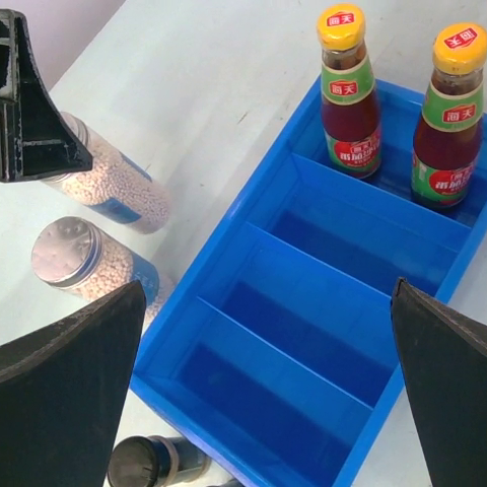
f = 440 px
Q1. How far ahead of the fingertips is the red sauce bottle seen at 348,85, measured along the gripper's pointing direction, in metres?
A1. About 0.220m

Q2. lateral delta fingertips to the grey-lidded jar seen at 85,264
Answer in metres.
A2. Left 0.140m

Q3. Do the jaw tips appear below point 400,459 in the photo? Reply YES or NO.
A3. NO

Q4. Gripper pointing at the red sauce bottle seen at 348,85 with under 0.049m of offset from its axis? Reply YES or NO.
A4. NO

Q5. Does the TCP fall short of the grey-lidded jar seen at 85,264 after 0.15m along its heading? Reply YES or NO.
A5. NO

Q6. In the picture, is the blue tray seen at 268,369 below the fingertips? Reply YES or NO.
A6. YES

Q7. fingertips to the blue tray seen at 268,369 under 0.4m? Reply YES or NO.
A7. YES

